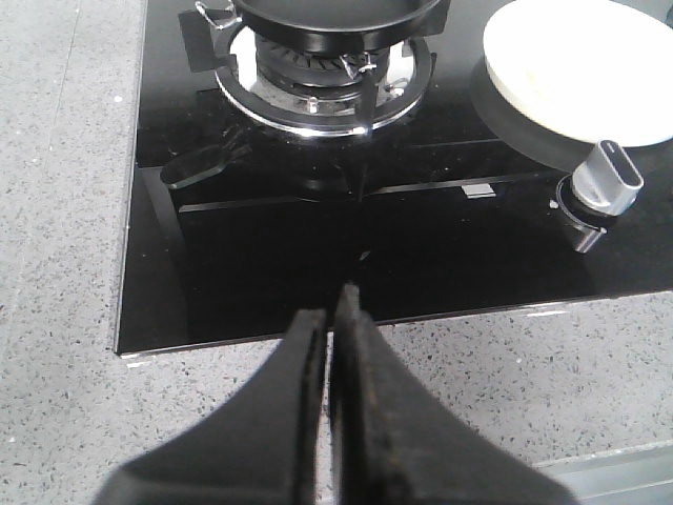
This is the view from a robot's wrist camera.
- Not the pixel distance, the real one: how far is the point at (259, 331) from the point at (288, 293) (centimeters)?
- about 3.0 centimeters
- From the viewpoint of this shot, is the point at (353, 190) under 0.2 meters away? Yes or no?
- no
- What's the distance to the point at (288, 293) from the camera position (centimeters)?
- about 31.0 centimeters
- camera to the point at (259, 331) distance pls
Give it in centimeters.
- about 29.4 centimeters
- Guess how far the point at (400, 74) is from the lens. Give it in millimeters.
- about 427 millimeters
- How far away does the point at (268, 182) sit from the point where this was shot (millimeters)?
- about 360 millimeters
